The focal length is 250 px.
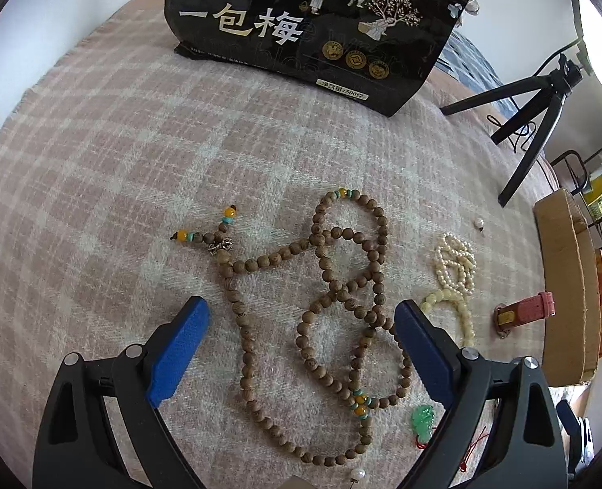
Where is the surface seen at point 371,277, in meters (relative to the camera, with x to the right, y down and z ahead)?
(0.041, 0.019, 0.139)

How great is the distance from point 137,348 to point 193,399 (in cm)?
4.9

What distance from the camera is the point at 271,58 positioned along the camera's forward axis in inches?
6.46

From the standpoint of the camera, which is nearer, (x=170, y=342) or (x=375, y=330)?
(x=170, y=342)

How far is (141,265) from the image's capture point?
11.0 centimetres

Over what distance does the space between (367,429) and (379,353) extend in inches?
1.87

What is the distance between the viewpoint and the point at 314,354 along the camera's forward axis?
116mm

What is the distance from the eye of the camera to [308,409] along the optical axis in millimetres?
109

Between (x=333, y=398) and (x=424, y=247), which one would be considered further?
(x=424, y=247)

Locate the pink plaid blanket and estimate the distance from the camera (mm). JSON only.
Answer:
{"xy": [96, 159], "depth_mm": 117}

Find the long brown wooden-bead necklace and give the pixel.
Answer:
(331, 300)

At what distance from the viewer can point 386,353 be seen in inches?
5.04

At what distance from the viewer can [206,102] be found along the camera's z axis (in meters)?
0.153

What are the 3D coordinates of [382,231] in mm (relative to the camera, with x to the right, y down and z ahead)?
(51, -8, 150)

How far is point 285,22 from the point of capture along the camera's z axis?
0.135 metres

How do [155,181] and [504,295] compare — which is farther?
[504,295]

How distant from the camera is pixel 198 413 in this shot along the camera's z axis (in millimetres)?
95

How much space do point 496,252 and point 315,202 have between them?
0.597ft

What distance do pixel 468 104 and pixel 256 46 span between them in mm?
251
